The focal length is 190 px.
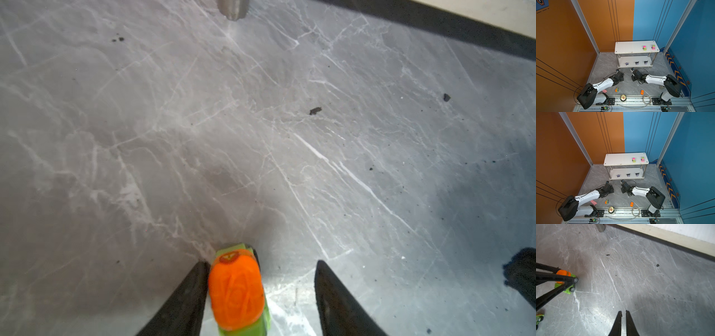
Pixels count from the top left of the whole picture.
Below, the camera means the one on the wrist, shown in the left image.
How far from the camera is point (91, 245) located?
0.106m

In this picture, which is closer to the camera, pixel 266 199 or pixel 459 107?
pixel 266 199

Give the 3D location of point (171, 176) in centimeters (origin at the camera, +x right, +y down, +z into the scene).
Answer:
(-5.6, 0.7, 11.8)

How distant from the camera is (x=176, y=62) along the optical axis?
4.89 inches

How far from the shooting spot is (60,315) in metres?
0.101

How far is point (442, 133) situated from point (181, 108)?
218 millimetres

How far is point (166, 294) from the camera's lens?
0.112m

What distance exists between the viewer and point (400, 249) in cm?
14.8

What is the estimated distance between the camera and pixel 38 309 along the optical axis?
9.9 centimetres

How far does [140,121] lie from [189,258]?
85 mm

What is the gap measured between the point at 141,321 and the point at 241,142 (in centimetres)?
11.5

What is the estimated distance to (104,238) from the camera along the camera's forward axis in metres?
0.108

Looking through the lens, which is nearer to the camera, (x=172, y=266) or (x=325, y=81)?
(x=172, y=266)

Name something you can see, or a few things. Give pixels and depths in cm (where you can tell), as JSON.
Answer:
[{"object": "orange-and-green toy car", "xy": [236, 290], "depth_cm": 8.5}, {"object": "chrome shelf leg", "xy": [233, 8]}]

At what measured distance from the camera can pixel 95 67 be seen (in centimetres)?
11.4

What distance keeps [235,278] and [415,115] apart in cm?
18.6

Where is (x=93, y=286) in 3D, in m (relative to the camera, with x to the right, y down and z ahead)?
(-0.094, 0.064, 0.105)

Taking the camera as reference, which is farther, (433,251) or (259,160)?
(433,251)
